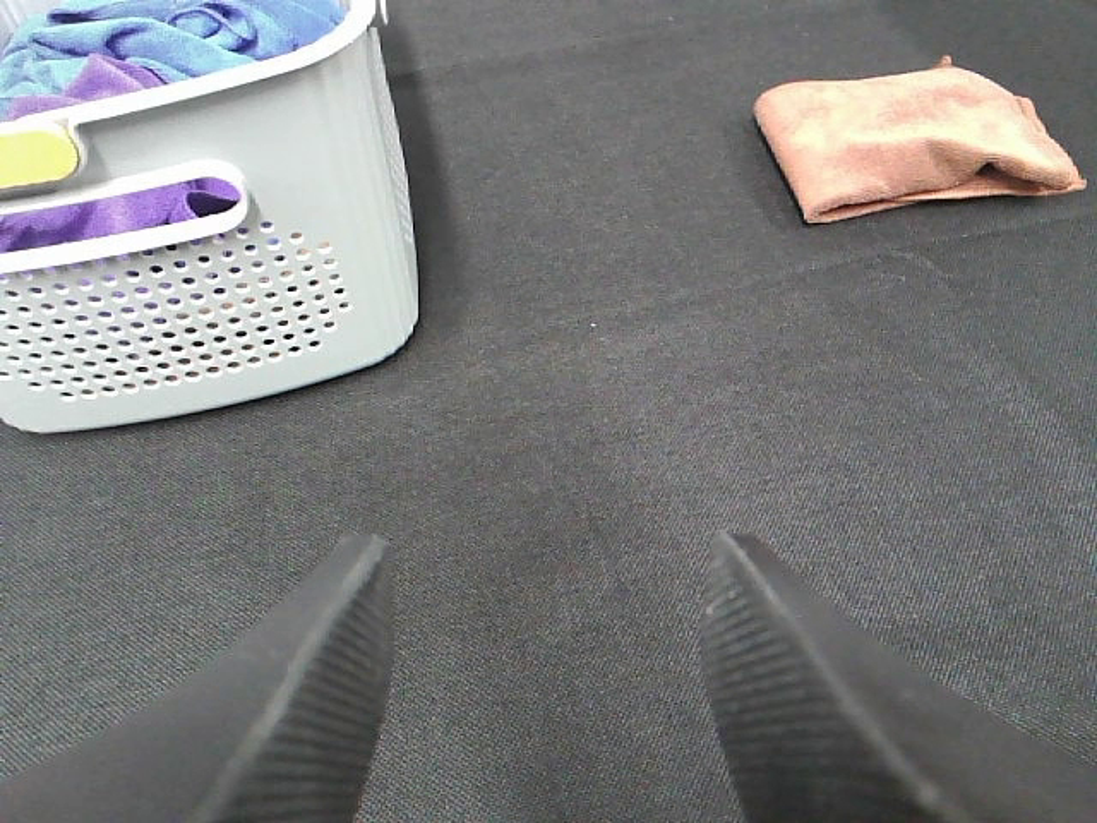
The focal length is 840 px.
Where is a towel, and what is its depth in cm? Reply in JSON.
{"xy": [863, 146], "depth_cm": 53.5}
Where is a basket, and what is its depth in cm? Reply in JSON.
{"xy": [271, 295], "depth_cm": 40.5}
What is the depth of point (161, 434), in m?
0.448
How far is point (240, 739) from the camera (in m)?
0.070
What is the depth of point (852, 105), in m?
0.571
